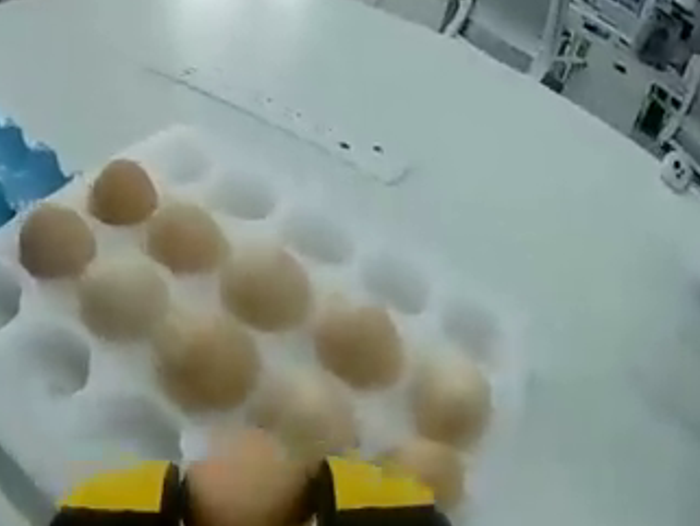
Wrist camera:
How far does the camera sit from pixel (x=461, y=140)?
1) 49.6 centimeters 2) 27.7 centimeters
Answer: 1
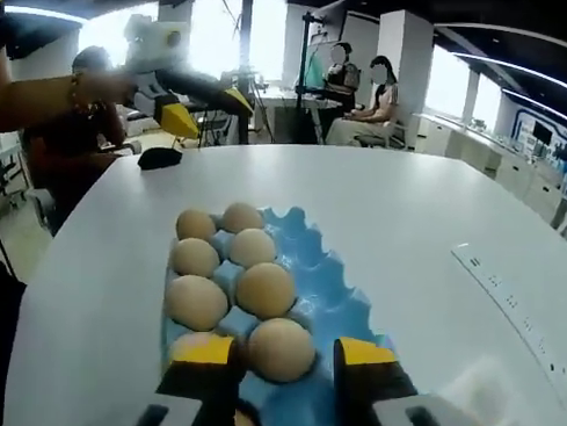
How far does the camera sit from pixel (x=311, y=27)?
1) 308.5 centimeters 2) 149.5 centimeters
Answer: 2
